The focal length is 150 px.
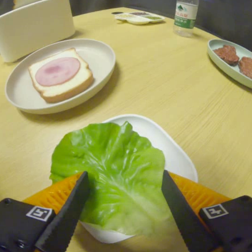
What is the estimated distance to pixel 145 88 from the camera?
24.5cm

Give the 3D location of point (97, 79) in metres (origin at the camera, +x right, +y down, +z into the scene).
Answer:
(-0.048, -0.086, 0.236)

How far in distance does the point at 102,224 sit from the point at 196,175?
0.390ft

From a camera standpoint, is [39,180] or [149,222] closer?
[149,222]

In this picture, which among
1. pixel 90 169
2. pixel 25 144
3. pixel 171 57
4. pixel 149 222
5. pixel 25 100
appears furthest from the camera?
pixel 171 57

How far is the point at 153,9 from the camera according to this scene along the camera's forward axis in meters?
0.578

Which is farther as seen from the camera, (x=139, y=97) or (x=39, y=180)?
(x=139, y=97)

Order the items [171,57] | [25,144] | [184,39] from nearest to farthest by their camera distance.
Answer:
[25,144], [171,57], [184,39]

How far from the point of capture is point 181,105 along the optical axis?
0.226 meters

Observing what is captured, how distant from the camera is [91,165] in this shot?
15.2 cm

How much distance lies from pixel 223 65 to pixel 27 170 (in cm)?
40.4

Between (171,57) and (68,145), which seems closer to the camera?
(68,145)

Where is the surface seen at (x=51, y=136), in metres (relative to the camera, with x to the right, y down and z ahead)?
(-0.105, 0.019, 0.196)

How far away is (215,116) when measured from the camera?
0.703 ft

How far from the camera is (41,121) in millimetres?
209

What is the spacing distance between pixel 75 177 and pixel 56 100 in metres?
0.137

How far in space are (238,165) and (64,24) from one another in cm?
51.3

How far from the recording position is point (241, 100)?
0.750ft

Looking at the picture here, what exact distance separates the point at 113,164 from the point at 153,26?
1.656ft

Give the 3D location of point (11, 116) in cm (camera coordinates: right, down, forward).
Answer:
(-20.4, -1.6, 21.4)

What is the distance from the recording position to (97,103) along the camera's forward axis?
228mm

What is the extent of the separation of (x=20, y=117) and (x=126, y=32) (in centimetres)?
38.5

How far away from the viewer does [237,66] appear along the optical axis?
271 millimetres
